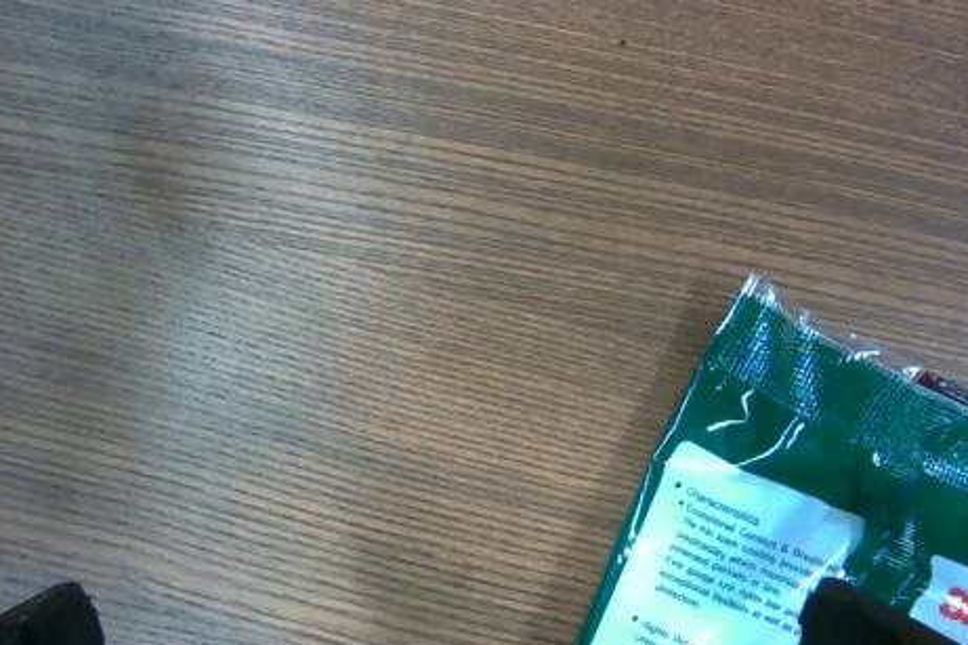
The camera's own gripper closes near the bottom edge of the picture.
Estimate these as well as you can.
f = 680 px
<question>how far till the fingertips are even with the green package located at (843,469)
Answer in centimeters.</question>
<answer>about 7.6 centimeters</answer>
<question>Figure out whether the green package located at (843,469) lies left or right of the hand.</question>
<answer>right</answer>
